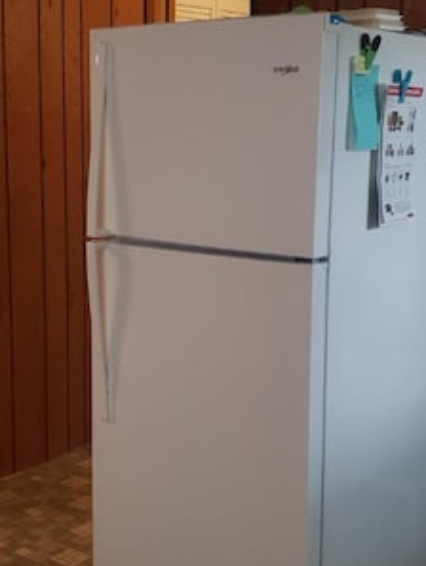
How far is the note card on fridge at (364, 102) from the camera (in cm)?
201.8
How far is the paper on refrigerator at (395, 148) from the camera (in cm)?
216.8
